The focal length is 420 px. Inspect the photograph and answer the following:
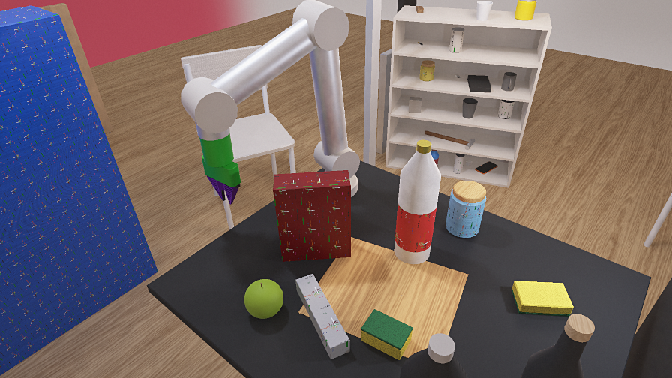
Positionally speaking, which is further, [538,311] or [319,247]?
[319,247]

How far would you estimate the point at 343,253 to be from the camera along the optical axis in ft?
3.423

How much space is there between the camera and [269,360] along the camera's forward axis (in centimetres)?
83.1

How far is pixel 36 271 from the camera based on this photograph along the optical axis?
1.624 metres

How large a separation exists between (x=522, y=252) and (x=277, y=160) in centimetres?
208.4

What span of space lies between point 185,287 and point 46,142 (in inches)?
36.40

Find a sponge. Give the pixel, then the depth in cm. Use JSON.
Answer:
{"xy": [541, 298], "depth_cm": 89.9}

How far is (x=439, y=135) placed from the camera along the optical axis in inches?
105.87

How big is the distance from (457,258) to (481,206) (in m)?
0.140

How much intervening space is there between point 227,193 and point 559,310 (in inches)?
31.46

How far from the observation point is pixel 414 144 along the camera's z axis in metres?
2.650

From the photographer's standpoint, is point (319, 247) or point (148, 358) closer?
point (319, 247)

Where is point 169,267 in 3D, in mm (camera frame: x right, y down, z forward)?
(-831, 392, 2116)

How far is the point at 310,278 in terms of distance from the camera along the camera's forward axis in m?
0.949

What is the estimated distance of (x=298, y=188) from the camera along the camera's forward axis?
919 mm

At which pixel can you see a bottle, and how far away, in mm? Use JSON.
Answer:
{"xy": [417, 205], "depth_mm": 924}

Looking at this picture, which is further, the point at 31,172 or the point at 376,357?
the point at 31,172

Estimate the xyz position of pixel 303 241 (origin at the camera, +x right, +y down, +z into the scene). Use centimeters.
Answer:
(-7.8, 12.6, 101.1)

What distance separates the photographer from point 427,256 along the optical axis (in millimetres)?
1038

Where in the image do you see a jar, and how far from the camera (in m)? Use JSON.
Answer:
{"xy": [466, 208], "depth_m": 1.040}
